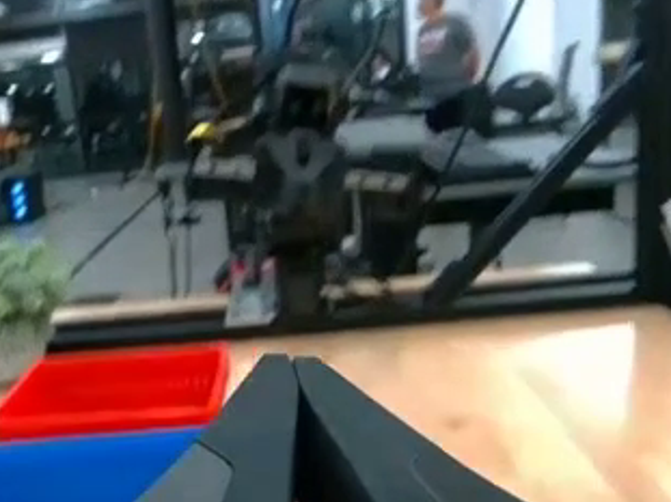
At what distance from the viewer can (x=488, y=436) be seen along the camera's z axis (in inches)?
20.16

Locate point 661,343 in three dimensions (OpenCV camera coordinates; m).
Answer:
(0.281, 0.082, 0.660)

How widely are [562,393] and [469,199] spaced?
0.601 metres

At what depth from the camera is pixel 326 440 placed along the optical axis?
0.078 meters

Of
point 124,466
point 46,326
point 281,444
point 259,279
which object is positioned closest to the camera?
point 281,444

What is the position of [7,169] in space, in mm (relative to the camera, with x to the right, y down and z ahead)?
(-2270, -574, 4580)

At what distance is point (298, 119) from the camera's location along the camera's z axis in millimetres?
583

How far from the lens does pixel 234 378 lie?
63.7 centimetres

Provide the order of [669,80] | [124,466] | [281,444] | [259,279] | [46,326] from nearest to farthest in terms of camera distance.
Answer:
1. [281,444]
2. [124,466]
3. [46,326]
4. [669,80]
5. [259,279]

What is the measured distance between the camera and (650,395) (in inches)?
22.26

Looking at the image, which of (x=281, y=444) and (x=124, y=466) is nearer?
(x=281, y=444)

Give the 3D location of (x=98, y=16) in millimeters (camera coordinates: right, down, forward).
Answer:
(-1589, -1577, 4540)

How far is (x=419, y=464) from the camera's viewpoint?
7.1 centimetres

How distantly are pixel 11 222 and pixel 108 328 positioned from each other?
4372 mm

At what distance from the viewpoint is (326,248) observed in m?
0.744

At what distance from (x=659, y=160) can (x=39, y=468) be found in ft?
2.079

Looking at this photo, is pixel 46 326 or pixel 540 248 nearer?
pixel 46 326

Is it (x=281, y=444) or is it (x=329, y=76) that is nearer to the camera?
(x=281, y=444)

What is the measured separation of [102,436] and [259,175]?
0.785 ft

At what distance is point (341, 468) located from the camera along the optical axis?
0.072 metres

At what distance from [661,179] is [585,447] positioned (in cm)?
35.0

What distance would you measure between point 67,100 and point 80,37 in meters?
0.424

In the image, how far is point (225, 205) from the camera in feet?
1.892
